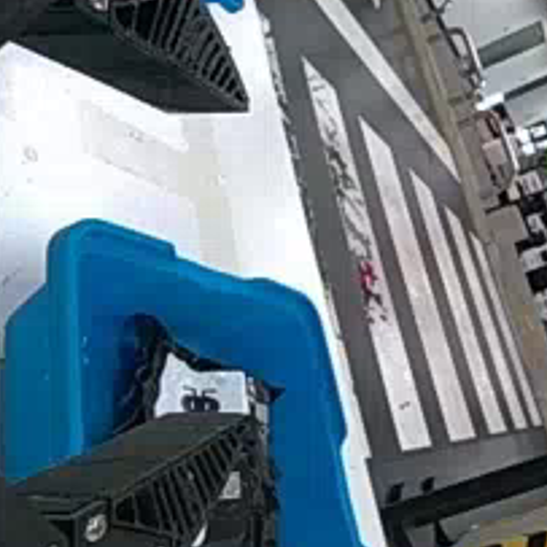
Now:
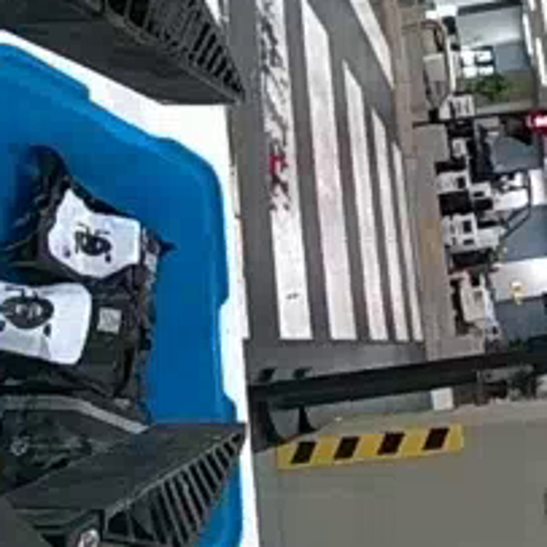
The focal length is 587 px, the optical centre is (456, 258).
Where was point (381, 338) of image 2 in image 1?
[500, 430]
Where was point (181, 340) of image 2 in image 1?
[307, 492]
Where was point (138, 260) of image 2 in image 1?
[249, 412]
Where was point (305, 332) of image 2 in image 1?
[424, 440]
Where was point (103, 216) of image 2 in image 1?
[208, 374]
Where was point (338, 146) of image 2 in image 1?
[419, 248]
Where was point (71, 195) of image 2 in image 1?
[173, 359]
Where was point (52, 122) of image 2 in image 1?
[143, 288]
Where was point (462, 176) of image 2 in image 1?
[544, 250]
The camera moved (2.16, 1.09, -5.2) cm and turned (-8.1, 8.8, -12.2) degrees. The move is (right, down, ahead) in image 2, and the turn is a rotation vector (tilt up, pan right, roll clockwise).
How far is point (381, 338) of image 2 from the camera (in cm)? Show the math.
Match in image 1: (500, 430)
Lens distortion: small
Without the rotation = (500, 430) rotated by (8.1, -8.8, 12.2) degrees = (382, 340)
Disparity in y = 340 - 338 = 2 px, too small to triangulate
Depth ≈ 465.3 cm
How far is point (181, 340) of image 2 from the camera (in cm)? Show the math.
Match in image 1: (307, 492)
Lens distortion: small
Without the rotation = (307, 492) rotated by (8.1, -8.8, 12.2) degrees = (176, 365)
Disparity in y = 365 - 340 = 25 px
Pixels from centre = 365 - 258 = 107 px
Depth = (focal length * move down - pixels from centre * move ahead) / disparity = (587 * 1.09 - 107 * (-5.2)) / 25 = (639.83 - (-556.4)) / 25 = 1196.23 / 25 = 47.8 cm
